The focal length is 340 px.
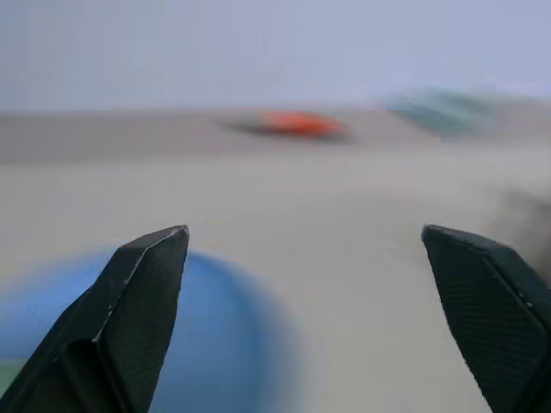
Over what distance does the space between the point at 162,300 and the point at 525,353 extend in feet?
0.246

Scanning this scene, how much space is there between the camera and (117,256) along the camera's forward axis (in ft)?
0.241

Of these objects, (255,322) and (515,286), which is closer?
(515,286)

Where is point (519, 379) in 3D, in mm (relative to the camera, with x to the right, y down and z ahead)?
(46, 32, 63)

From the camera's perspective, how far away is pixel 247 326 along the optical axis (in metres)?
0.220

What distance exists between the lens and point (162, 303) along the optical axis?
0.264 ft

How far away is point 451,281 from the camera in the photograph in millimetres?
87

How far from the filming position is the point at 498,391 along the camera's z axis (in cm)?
6.8

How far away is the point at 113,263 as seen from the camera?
71 mm

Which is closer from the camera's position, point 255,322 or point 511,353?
point 511,353

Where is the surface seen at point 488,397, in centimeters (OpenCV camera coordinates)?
(4.5, 4.1, 7.1)

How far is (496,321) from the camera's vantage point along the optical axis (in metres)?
0.068

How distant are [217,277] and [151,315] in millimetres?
178

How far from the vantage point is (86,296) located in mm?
64

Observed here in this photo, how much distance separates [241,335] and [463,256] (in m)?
0.163

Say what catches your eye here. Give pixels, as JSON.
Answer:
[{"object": "blue plate", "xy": [225, 348]}]

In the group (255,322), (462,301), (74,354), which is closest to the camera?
(74,354)
